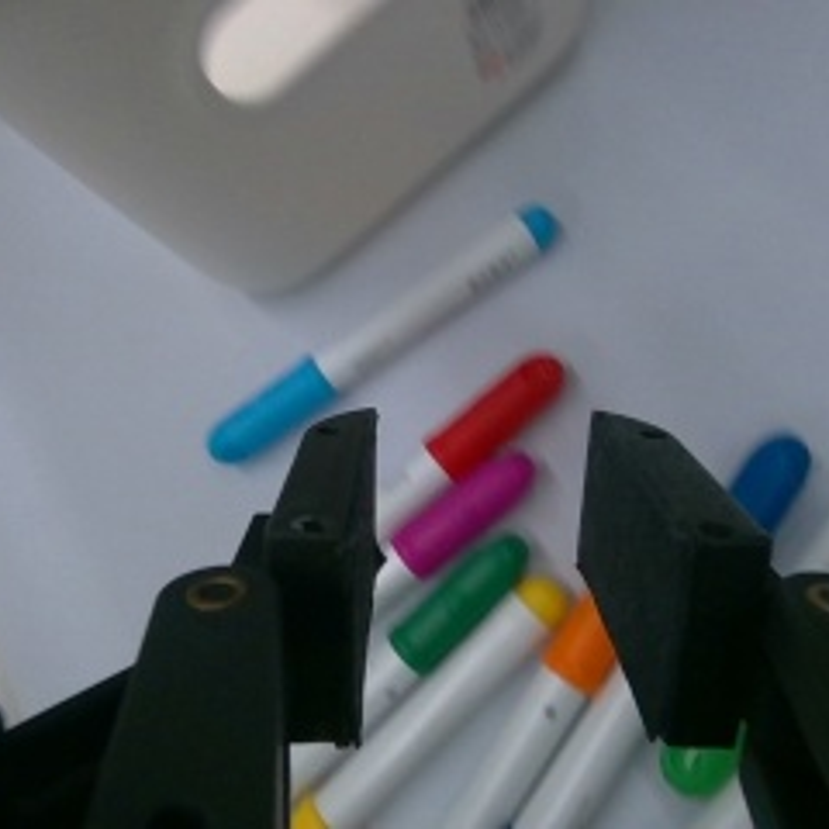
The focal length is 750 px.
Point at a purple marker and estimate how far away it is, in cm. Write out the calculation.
Pixel: (436, 537)
Edges: (428, 504), (464, 547)
Size in pixels = sqrt((464 - 428)^2 + (547 - 504)^2) = 56 px
Real size ≈ 1.6 cm
Distance from the camera = focal length * real size / size in pixels = 750 * 1.6 / 56 = 21.4 cm
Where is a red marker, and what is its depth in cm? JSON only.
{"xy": [523, 392], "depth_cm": 22.7}
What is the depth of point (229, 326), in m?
0.278
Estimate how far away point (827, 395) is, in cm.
21.2
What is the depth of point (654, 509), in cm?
7.9
